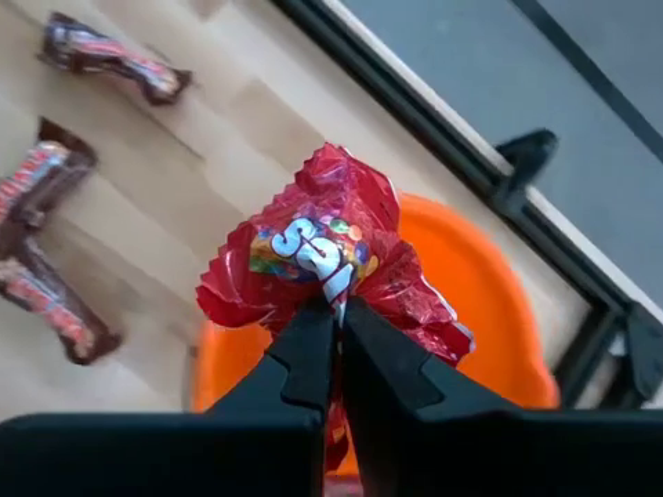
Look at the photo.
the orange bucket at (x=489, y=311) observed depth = 0.24 m
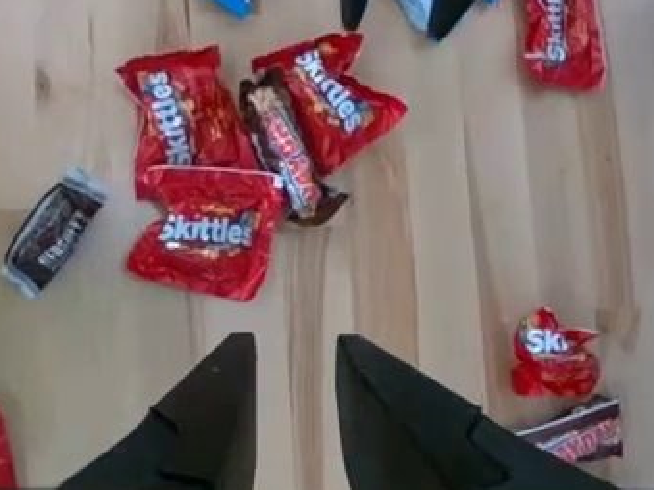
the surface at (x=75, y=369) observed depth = 0.32 m
